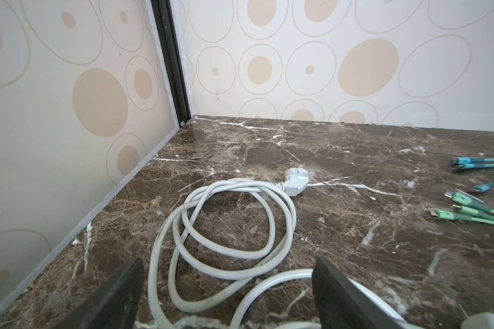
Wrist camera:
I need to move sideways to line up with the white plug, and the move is 96 millimetres right.
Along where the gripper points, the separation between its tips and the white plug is 156 millimetres.
